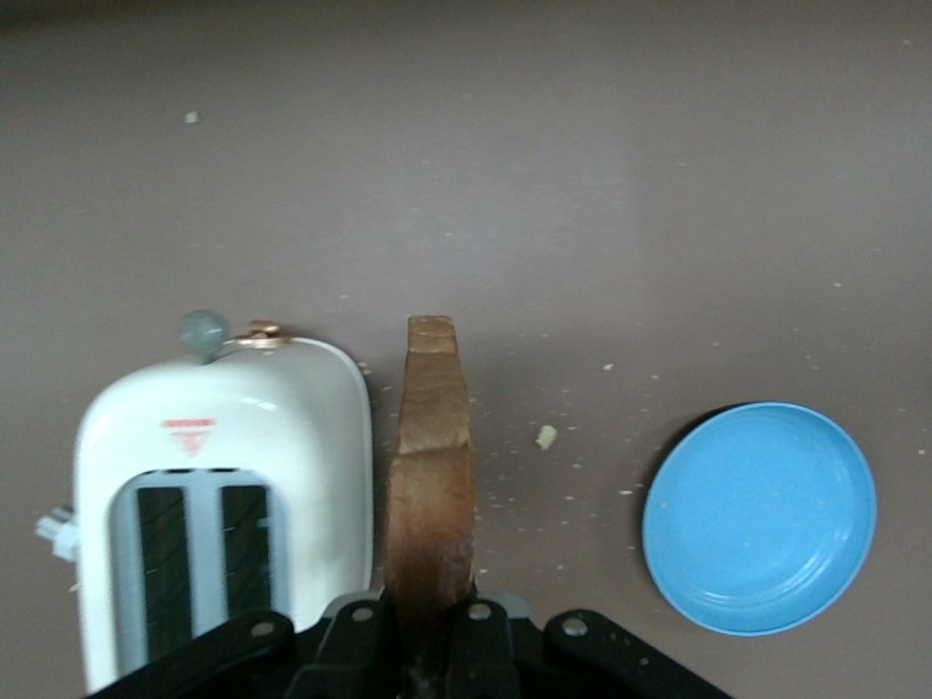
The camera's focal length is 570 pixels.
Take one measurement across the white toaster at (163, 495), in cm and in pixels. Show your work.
Actual size ≈ 26.3 cm
Opposite edges: (39, 532), (370, 435)
Size in pixels = √((370 - 39)² + (532 - 435)²) = 345 px
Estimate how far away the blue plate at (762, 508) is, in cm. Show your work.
Actual size ≈ 19.8 cm
Opposite edges: (673, 605), (845, 433)
Size in pixels = √((845 - 673)² + (605 - 433)²) = 243 px
Depth = focal length · actual size / size in pixels = 570 · 19.8 / 243 = 46.4 cm
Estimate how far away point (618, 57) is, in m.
0.431
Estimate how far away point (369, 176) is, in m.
0.426
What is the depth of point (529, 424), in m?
0.456
